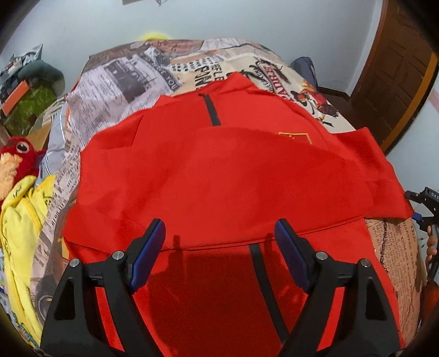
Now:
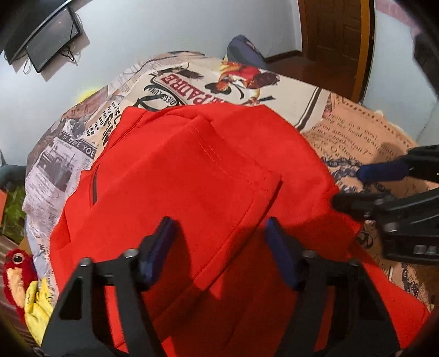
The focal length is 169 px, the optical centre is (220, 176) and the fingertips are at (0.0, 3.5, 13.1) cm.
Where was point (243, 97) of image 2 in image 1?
[314, 114]
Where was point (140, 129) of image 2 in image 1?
[250, 95]
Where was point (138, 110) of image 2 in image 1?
[247, 80]
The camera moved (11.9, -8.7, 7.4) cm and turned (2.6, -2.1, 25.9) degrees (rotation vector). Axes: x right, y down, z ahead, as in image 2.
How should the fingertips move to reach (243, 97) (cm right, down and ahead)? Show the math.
Same point in image 1: (314, 114)
Lens distortion: too large to triangulate
Estimated depth ≈ 29.0 cm
Right of the camera ≈ 4.4 cm
Down from the camera ≈ -14.9 cm
Offset = (right, down, depth) - fingertips = (4.4, -14.9, 29.0) - (0.0, 3.5, 13.1) = (4.4, -18.4, 15.9) cm
Between the fingers? no
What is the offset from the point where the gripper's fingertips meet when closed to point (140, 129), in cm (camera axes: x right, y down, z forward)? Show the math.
Same point in image 1: (250, 95)
Lens distortion: too large to triangulate
Estimated depth ≈ 21.8 cm
Right of the camera ≈ -11.5 cm
Down from the camera ≈ -6.9 cm
Offset = (right, down, depth) - fingertips = (-11.5, -6.9, 21.8) - (0.0, 3.5, 13.1) = (-11.5, -10.4, 8.7) cm
Between the fingers? no
